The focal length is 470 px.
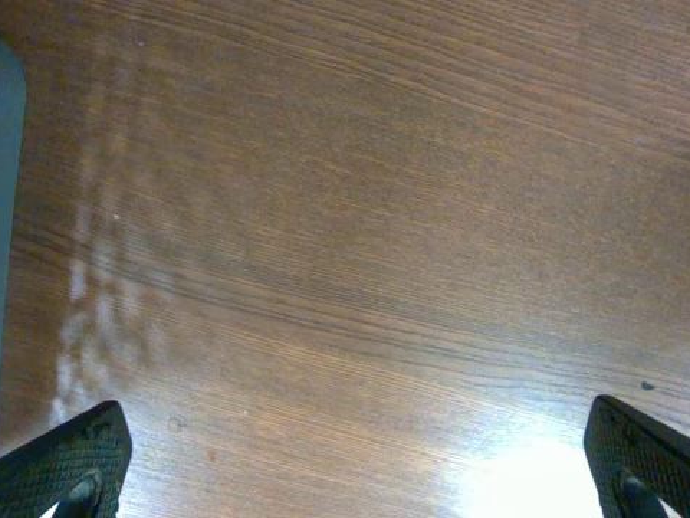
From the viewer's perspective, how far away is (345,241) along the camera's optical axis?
0.985 feet

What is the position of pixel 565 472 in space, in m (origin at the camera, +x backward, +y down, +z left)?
(-0.323, 0.151, -0.156)

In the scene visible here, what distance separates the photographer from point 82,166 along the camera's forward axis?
304 mm

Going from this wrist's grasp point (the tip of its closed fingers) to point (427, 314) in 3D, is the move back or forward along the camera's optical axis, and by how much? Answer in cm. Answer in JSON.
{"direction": "forward", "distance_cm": 21.1}

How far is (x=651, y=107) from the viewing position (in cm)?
26.9

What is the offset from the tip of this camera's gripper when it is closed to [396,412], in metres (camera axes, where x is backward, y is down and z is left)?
(-0.228, 0.072, -0.033)

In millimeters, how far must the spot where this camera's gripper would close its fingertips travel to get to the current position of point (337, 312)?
216

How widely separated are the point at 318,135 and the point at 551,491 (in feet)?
0.968

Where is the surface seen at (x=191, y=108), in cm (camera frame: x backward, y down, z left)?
(-29.1, -9.3, 9.4)

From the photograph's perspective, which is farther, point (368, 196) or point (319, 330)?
point (319, 330)

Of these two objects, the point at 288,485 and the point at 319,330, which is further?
the point at 288,485

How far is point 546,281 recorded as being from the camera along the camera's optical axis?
296mm

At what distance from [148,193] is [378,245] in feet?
0.497

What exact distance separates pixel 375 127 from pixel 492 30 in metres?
0.087

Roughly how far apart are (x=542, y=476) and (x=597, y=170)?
214 mm

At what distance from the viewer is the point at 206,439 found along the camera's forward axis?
339mm

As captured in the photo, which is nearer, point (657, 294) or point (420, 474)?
point (657, 294)

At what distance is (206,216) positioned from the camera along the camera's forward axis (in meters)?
0.304

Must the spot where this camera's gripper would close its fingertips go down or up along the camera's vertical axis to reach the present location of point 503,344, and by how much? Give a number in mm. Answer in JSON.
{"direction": "down", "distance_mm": 23}

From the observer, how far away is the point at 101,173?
30.4 cm

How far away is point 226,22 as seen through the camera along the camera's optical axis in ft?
0.915

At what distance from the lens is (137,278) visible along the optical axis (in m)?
0.317

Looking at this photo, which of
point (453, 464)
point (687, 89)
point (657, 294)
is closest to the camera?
point (687, 89)

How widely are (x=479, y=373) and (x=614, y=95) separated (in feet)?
0.630

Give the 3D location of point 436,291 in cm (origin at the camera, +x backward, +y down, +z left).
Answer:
(-30.3, 2.1, -5.9)

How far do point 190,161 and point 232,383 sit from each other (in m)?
0.152

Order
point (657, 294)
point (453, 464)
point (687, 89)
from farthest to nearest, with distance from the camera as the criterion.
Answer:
point (453, 464) → point (657, 294) → point (687, 89)
